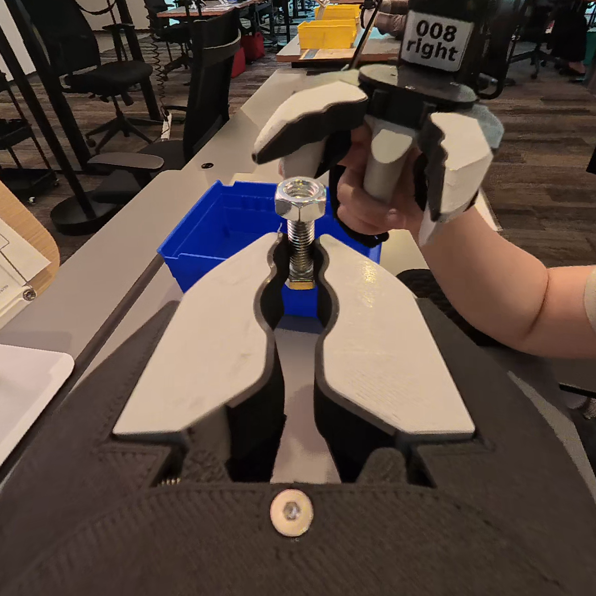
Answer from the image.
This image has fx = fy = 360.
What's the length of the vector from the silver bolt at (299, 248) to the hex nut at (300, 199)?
About 2.2 cm.

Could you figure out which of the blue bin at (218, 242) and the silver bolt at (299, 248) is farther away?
The blue bin.

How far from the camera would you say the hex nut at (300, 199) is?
About 11.3 cm.

